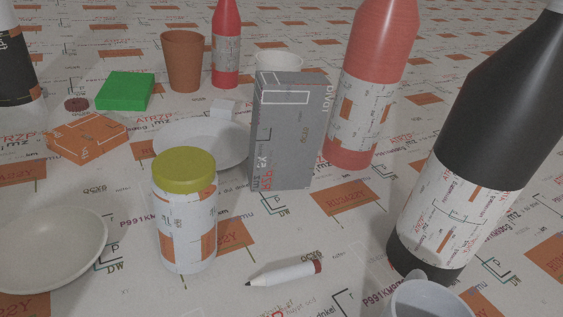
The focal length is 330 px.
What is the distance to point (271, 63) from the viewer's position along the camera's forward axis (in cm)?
66.4

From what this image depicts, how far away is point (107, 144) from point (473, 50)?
1.311 meters

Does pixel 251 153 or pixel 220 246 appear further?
pixel 251 153

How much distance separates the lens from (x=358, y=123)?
502mm

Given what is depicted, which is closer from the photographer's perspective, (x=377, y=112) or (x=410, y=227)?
(x=410, y=227)

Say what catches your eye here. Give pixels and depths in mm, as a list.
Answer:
- box (125, 92): 625 mm
- block (223, 109): 585 mm
- bowl (49, 248): 363 mm

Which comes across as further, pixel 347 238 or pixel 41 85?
pixel 41 85

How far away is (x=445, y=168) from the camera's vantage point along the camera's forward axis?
316 millimetres

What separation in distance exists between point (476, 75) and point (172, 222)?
299mm

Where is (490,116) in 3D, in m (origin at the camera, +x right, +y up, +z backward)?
(0.170, 0.034, -0.271)

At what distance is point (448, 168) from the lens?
31.3 cm

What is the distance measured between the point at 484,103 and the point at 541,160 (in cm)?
7.1

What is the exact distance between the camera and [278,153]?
448 millimetres

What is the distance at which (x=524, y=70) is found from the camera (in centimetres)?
25.4

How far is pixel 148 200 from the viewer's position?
44.3 cm

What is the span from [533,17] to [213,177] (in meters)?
2.572

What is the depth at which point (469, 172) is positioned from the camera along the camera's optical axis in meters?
0.298

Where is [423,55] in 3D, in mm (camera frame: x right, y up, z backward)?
(486, 353, -1138)
